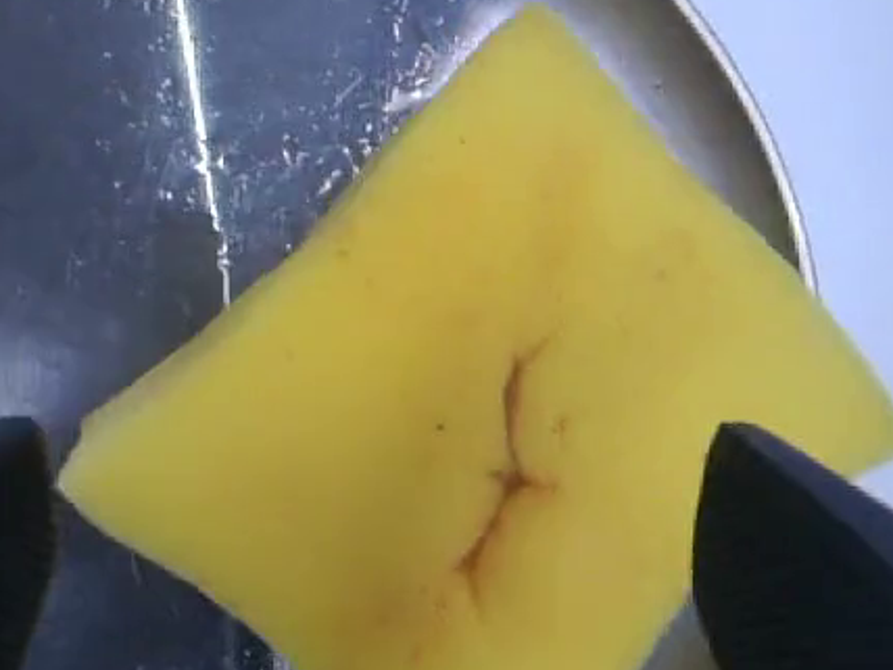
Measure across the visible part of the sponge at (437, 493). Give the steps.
Real size ≈ 11.3 cm
Endpoints: (274, 648), (733, 213)
Size in the image = √((733 − 274)² + (648 − 213)²) = 632 px
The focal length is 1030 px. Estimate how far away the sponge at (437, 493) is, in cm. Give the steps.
Depth = focal length × real size ÷ size in the image = 1030 × 11.3 ÷ 632 = 18.4 cm
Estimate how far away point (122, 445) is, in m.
0.175
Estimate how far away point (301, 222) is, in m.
0.237
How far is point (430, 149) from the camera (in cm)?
18.3
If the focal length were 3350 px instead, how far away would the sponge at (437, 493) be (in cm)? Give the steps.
Depth = focal length × real size ÷ size in the image = 3350 × 11.3 ÷ 632 = 59.9 cm
